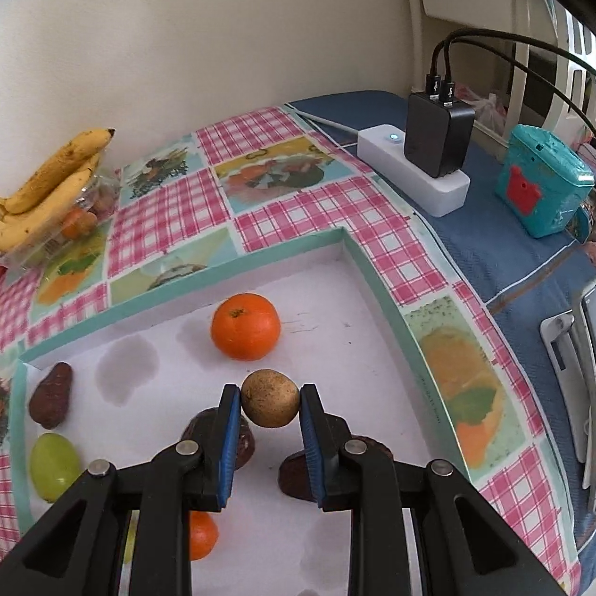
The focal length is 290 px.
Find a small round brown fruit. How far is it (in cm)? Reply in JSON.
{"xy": [269, 393], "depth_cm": 10.4}
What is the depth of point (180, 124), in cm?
33.6
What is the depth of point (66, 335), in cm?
18.5
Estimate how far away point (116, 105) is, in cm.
27.8
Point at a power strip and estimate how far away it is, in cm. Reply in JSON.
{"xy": [379, 144], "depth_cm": 21.4}
